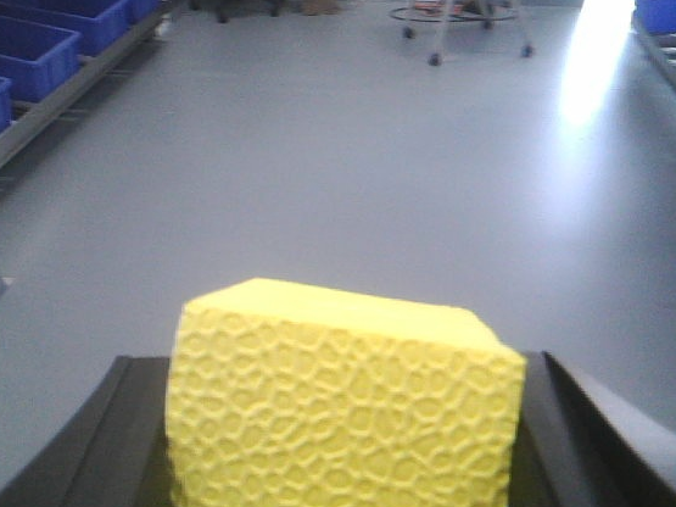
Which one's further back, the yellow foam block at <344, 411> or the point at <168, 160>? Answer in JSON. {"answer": "point at <168, 160>"}
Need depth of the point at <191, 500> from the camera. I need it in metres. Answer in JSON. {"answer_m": 0.10}
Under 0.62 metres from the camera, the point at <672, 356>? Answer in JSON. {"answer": false}
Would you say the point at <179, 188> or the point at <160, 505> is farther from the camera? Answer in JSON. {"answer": "point at <179, 188>"}
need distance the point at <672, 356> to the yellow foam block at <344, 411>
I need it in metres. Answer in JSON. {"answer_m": 1.59}
